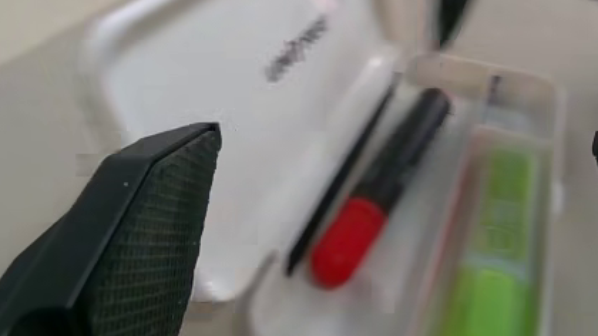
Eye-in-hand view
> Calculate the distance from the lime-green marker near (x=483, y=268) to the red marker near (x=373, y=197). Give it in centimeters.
Best guess: 5.0 centimeters.
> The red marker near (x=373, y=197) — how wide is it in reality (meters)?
Around 0.018 meters across.
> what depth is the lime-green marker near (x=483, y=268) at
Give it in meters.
The depth is 0.203 meters.
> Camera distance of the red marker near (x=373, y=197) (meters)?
Close to 0.223 meters.
